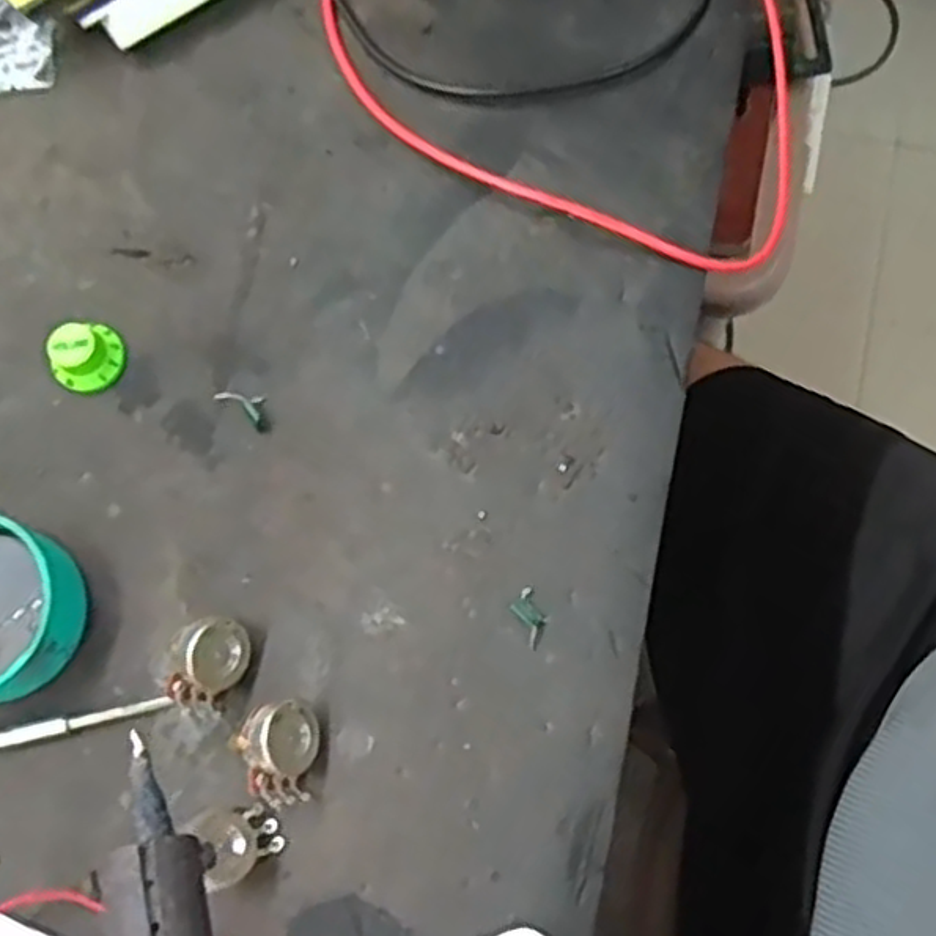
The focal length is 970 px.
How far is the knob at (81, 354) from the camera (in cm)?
34.5
